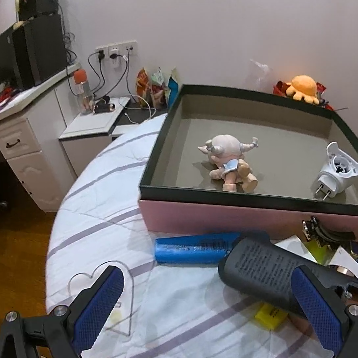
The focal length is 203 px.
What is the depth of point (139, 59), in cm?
82.5
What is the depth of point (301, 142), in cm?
29.6
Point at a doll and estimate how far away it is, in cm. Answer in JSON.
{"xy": [230, 160], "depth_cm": 21.3}
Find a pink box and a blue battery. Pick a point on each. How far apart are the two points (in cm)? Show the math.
Pink box: at (270, 219), depth ≈ 16.4 cm
Blue battery: at (194, 252), depth ≈ 16.5 cm
Difference across the image ≈ 6.9 cm
Depth difference = 16.5 − 16.4 = 0.1 cm
Straight-line distance = √(difference across the image² + depth difference²) = √(6.9² + 0.1²) = 6.9 cm
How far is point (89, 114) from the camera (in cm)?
87.0
